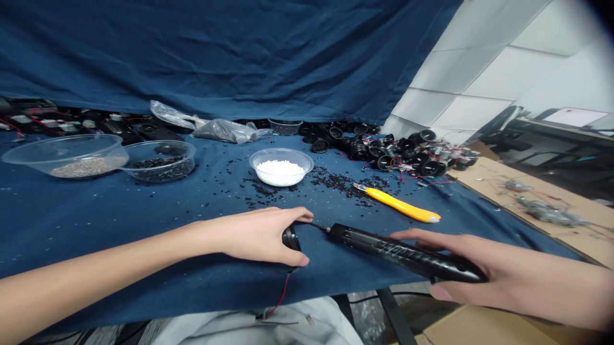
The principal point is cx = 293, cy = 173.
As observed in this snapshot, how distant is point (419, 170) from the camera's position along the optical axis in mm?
451

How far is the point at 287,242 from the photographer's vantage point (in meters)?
0.18

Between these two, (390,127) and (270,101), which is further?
(390,127)

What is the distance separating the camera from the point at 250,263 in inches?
8.13

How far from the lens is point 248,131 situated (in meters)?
0.47

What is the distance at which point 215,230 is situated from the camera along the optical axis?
0.14m

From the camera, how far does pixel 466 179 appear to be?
1.504ft

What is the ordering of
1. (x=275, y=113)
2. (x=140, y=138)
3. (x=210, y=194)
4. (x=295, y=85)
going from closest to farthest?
(x=210, y=194) < (x=140, y=138) < (x=295, y=85) < (x=275, y=113)

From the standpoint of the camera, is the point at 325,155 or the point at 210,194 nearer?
the point at 210,194

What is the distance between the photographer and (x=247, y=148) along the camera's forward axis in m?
0.48

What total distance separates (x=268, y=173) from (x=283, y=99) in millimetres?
439

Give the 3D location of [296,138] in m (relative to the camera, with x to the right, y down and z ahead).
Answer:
(0.013, -0.178, 0.589)

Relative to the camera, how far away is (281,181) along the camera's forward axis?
12.78 inches

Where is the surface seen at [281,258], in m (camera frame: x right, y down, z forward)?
(-0.012, 0.117, 0.158)

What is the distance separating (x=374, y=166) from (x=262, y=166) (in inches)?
13.32

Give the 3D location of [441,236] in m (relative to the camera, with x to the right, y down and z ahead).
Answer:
(0.161, 0.091, 0.167)

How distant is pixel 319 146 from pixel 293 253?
1.387 ft

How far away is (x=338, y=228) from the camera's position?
236mm

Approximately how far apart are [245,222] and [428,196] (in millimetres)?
439

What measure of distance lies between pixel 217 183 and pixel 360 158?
41.9cm

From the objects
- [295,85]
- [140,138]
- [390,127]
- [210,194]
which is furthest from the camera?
[390,127]

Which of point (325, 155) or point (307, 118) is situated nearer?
point (325, 155)

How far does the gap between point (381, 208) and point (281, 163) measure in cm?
26.0
